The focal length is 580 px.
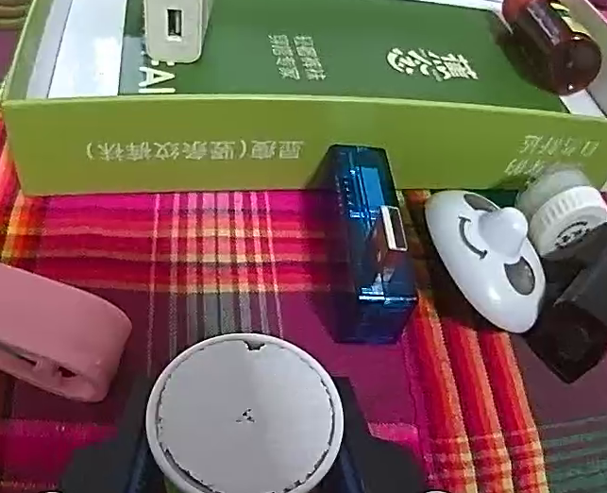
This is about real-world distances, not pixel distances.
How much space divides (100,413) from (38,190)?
6.9cm

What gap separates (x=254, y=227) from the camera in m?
0.163

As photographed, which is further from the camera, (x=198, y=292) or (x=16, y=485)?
(x=198, y=292)

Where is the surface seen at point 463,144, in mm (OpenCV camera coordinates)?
(49, -30, 169)

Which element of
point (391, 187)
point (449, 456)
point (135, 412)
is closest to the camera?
point (135, 412)

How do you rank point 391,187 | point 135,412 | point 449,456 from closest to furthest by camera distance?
point 135,412
point 449,456
point 391,187

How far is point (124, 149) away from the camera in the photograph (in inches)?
5.83

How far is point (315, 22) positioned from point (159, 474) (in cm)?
20.1

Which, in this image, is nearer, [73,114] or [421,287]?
[73,114]

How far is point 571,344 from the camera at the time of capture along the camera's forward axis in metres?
0.141

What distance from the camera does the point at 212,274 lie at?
151 millimetres

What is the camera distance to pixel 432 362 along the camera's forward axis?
146mm

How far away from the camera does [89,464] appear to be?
0.086 meters

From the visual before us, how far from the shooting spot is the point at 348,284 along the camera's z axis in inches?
5.43

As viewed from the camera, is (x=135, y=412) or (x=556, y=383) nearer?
(x=135, y=412)

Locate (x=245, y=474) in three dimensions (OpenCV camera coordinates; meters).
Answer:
(-0.009, 0.037, 0.089)

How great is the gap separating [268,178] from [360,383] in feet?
0.212

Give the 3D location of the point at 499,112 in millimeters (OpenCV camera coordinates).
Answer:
(58, -38, 160)

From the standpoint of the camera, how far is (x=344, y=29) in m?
0.238

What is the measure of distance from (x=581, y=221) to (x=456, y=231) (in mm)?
47

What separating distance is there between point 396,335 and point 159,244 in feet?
0.221

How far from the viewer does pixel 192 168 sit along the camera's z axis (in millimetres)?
158
